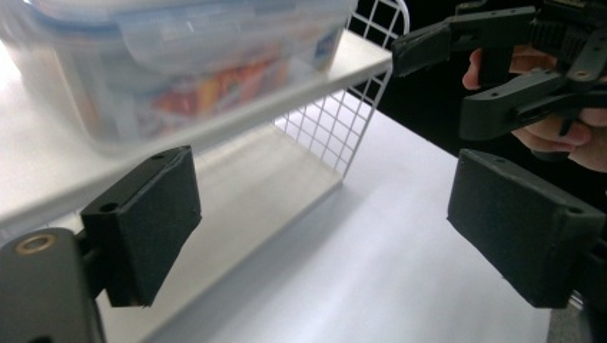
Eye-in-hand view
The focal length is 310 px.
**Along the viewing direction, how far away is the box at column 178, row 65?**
13.8 centimeters

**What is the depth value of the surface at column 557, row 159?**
22.3 centimeters

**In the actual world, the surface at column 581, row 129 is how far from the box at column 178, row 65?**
23.4 centimeters

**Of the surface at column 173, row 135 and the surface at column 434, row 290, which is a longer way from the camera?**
the surface at column 434, row 290

